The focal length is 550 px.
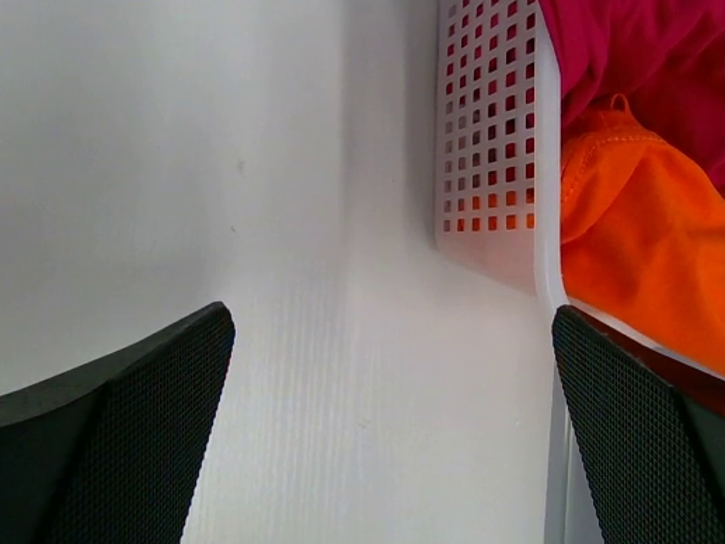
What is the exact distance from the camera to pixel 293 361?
0.265 metres

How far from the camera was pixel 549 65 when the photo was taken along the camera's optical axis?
200mm

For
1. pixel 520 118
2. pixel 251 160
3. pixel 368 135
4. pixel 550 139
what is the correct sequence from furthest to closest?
pixel 368 135
pixel 251 160
pixel 520 118
pixel 550 139

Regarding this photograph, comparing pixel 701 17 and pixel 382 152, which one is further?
pixel 382 152

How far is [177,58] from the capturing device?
22.7cm

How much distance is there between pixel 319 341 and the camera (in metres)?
0.272

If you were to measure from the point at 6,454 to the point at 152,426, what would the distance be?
0.039 meters

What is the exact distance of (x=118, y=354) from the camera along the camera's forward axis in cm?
11.0

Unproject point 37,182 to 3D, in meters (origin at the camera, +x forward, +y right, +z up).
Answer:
(0.203, -0.117, 0.032)

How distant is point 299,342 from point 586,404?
6.54 inches

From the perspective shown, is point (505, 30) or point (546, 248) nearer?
point (546, 248)

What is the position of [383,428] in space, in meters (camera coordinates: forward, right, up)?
(0.297, 0.012, -0.083)

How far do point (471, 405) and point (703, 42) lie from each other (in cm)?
22.7

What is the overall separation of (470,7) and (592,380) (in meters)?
0.214

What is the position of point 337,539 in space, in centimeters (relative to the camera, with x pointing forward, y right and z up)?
(28.4, -1.2, -13.5)

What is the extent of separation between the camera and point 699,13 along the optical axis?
210mm

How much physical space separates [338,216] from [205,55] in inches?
3.71

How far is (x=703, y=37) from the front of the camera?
0.718 feet

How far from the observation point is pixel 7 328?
20.1 cm

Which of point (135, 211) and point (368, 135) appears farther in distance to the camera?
point (368, 135)

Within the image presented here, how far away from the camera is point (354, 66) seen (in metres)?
0.276

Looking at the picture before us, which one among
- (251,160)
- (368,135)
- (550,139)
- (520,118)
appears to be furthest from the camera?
(368,135)
